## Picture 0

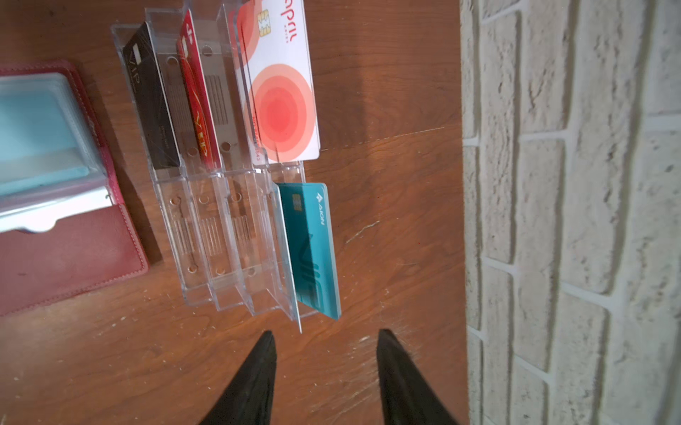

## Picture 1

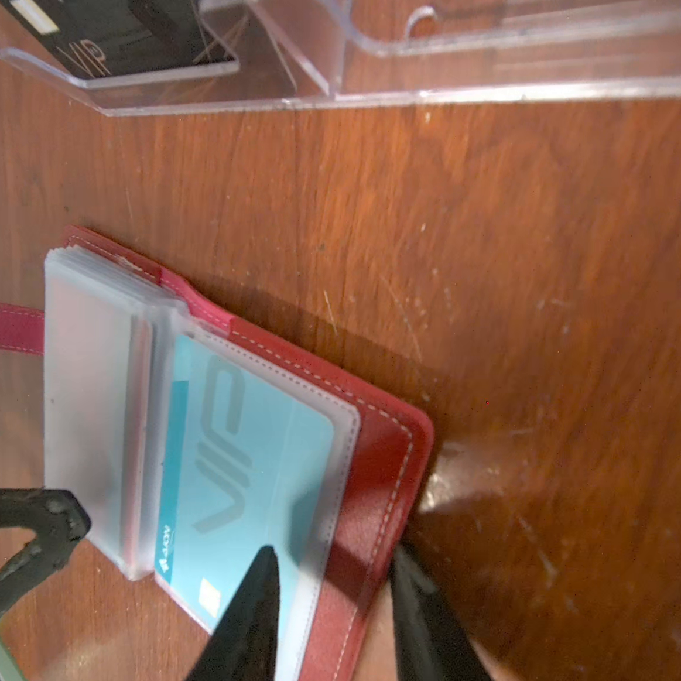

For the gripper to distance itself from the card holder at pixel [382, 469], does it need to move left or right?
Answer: Left
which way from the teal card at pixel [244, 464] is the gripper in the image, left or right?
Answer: Right
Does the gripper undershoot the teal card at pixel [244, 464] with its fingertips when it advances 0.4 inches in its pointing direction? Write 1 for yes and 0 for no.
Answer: 1
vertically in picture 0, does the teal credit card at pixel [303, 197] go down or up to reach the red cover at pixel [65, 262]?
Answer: Down
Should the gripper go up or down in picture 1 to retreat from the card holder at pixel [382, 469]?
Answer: Down
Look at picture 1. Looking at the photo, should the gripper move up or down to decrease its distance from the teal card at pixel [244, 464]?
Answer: Up
